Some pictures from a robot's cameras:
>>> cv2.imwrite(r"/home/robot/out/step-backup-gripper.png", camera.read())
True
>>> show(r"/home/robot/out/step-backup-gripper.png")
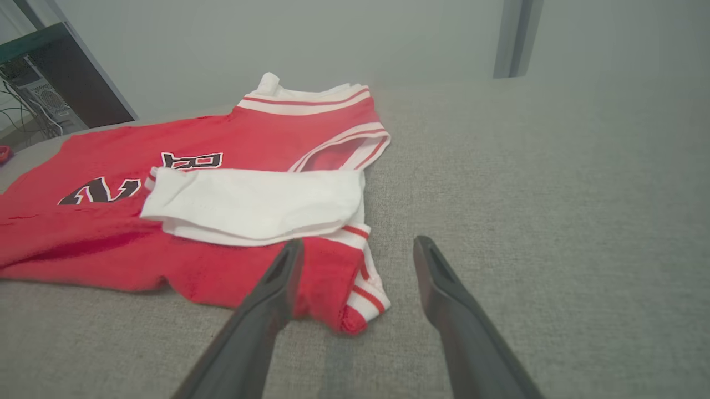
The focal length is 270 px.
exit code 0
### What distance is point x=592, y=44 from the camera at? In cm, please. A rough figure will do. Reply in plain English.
It's roughly 49 cm from the lens.

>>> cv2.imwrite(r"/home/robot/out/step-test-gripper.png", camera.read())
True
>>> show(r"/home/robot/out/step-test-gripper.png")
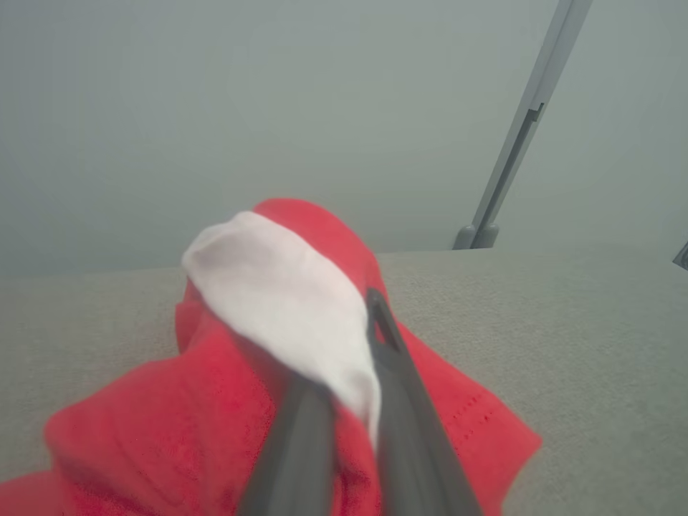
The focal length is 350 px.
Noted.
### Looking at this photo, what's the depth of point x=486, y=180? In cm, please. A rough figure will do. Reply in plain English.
Looks like 73 cm.

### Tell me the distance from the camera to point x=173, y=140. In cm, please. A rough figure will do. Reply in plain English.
Estimated at 48 cm.

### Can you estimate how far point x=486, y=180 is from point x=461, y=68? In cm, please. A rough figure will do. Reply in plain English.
Looks like 25 cm.

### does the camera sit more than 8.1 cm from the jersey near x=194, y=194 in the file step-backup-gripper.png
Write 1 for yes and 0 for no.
1

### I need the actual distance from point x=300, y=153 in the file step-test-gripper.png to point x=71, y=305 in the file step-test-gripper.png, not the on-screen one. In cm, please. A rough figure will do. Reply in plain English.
It comes to 38 cm.

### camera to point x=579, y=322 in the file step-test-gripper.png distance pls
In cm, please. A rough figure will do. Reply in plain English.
Estimated at 32 cm.

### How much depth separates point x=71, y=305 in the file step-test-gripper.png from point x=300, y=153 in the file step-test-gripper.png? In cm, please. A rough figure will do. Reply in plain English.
Point x=300, y=153 in the file step-test-gripper.png is farther by 30 cm.

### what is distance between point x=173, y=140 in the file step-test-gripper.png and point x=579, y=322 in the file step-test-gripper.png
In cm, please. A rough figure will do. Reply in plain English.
~52 cm

